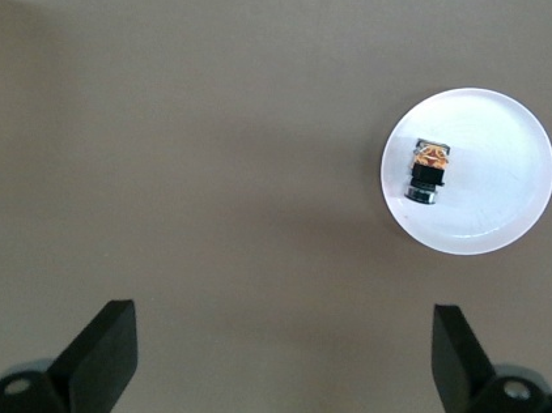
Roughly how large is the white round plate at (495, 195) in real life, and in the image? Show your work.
True size ~ 18.5 cm
Edges: (407, 231), (528, 110)
Size in the image = sqrt((528 - 407)**2 + (231 - 110)**2) = 171 px
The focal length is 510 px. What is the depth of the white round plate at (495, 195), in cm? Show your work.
Depth = focal length * true size / size in the image = 510 * 18.5 / 171 = 55.2 cm
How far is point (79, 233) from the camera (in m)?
0.62
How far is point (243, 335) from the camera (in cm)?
61.6
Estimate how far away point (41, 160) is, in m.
0.61
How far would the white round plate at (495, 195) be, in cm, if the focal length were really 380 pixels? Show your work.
Depth = focal length * true size / size in the image = 380 * 18.5 / 171 = 41.1 cm
